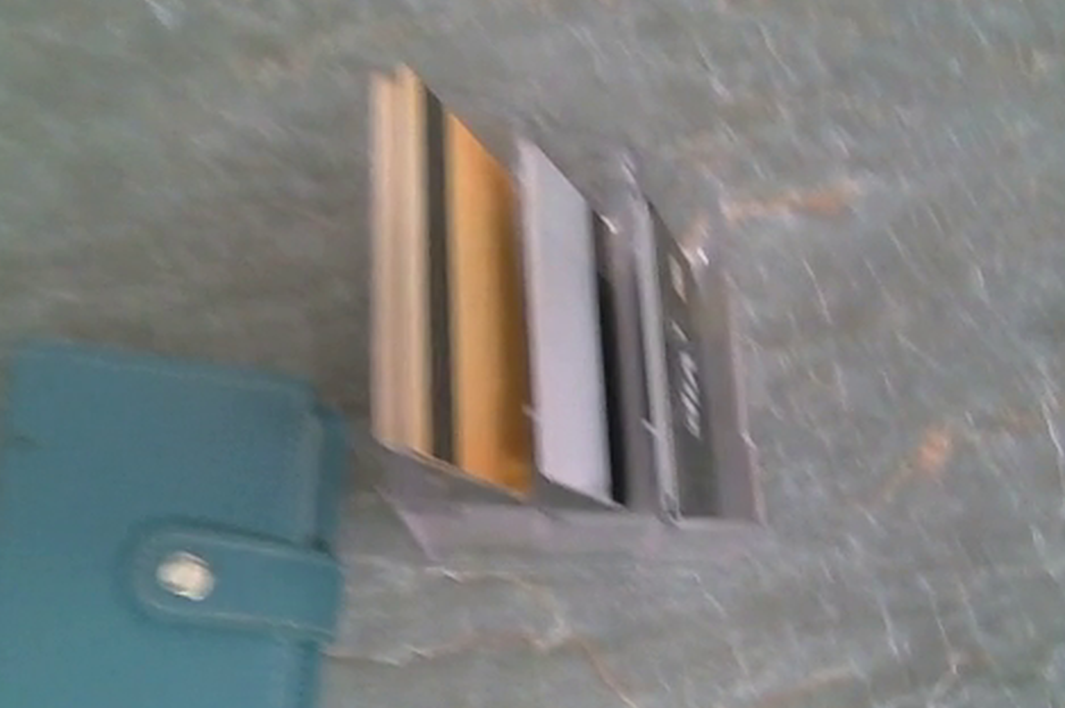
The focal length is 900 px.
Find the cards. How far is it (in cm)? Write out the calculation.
Location: (552, 330)
Opposite edges: (553, 164), (575, 488)
Span in pixels = sqrt((575 - 553)**2 + (488 - 164)**2) = 325 px
True span ~ 8.2 cm
Depth = focal length * true span / span in pixels = 900 * 8.2 / 325 = 22.7 cm
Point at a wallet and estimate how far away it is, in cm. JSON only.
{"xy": [135, 579], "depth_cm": 19.5}
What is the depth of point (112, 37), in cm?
25.0
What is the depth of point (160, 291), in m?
0.237
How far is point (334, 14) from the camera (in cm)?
27.6
